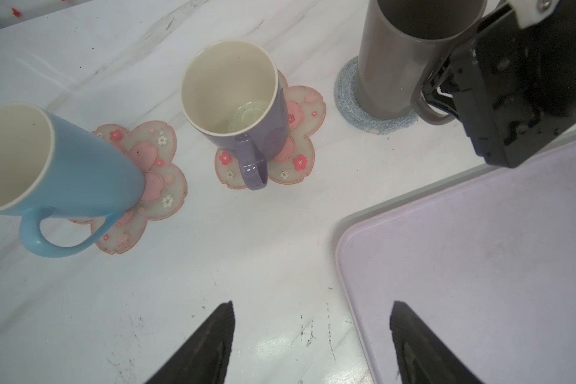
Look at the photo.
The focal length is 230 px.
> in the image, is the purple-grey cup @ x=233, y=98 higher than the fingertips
Yes.
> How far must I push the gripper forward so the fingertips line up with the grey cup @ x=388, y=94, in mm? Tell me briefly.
About 170 mm along the axis.
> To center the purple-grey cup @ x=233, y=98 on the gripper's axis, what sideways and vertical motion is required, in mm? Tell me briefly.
You'd move 91 mm left and 58 mm up.
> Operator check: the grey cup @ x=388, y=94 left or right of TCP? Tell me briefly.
Right, that's it.
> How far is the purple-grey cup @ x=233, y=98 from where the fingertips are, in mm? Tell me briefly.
237 mm from the fingertips.
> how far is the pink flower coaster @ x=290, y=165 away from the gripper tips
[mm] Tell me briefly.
Around 189 mm, I'd say.
